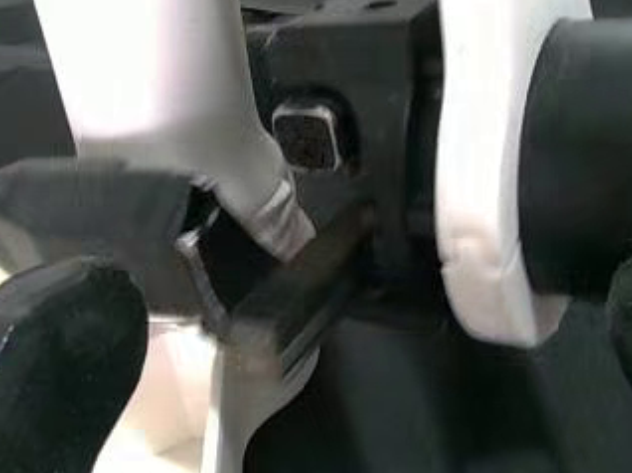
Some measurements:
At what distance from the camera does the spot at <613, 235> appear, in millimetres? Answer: From the viewpoint of this photo, the spot at <613, 235> is 105 millimetres away.
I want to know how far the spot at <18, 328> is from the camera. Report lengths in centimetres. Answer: The estimated depth of the spot at <18, 328> from the camera is 7.3 centimetres.
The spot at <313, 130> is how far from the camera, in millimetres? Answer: Along the camera's viewing axis, the spot at <313, 130> is 121 millimetres out.
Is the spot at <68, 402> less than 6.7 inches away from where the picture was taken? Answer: Yes
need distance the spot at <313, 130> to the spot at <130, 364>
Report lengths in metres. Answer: The 3D distance between the spot at <313, 130> and the spot at <130, 364> comes to 0.045 metres.
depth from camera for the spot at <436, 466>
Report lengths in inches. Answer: The distance between the lens and the spot at <436, 466> is 6.8 inches.
